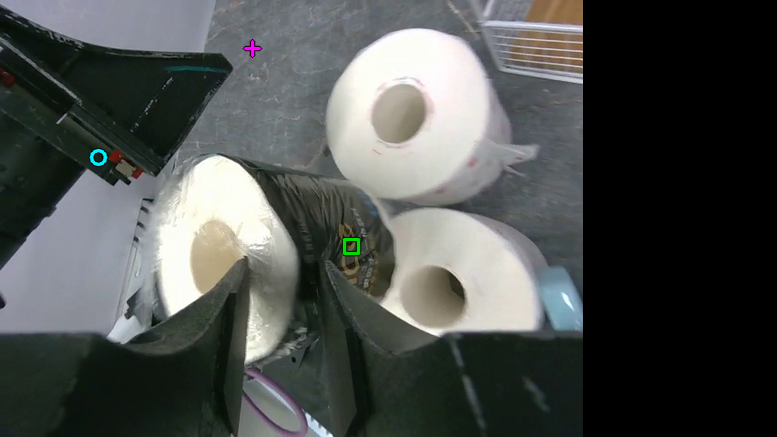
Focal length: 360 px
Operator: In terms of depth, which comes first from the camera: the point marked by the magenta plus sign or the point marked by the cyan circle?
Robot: The point marked by the cyan circle
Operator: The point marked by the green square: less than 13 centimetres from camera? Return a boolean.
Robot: False
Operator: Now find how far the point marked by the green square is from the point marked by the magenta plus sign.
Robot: Approx. 40.7 centimetres
